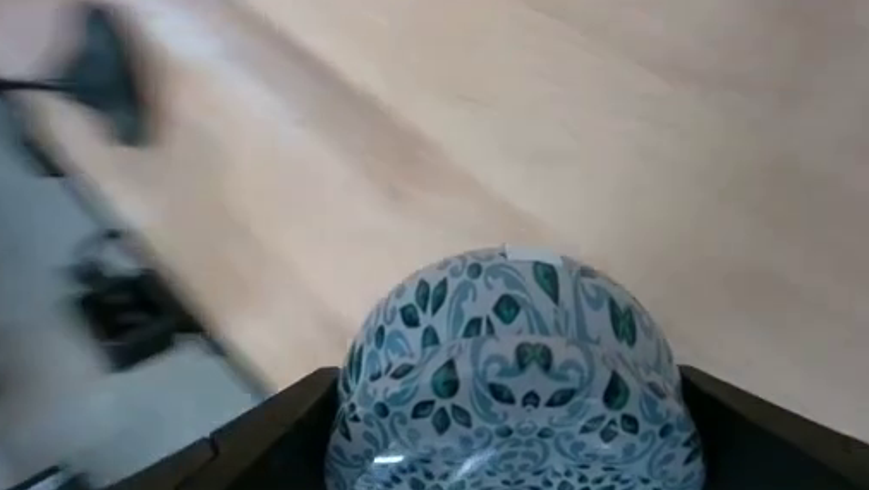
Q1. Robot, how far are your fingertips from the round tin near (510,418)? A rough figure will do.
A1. Approximately 3 cm.

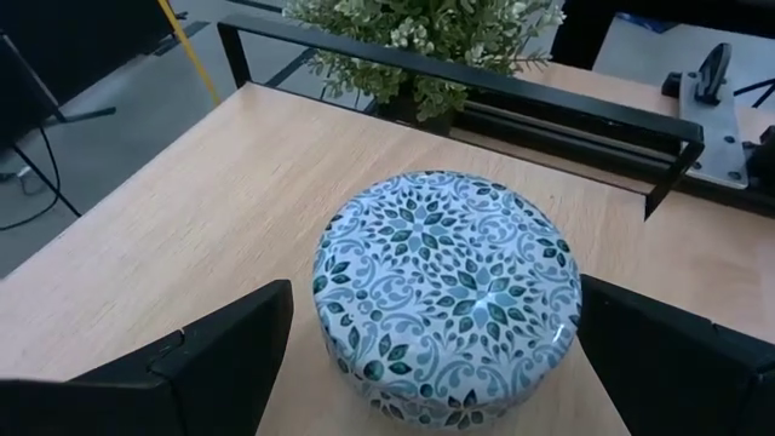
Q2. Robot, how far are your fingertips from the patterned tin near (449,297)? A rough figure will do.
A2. Approximately 3 cm.

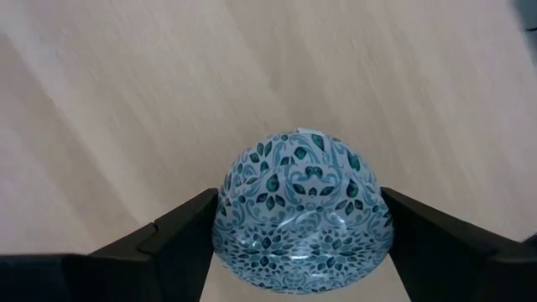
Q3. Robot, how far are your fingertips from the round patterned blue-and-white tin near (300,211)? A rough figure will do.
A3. Approximately 3 cm.

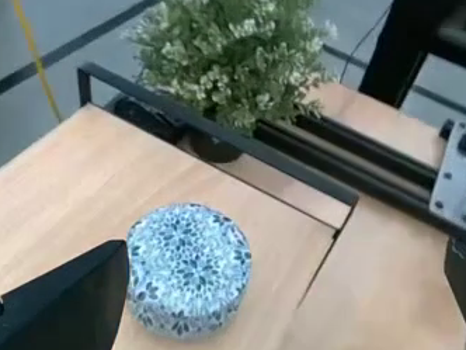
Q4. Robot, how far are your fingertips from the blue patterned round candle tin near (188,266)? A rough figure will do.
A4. Approximately 11 cm.

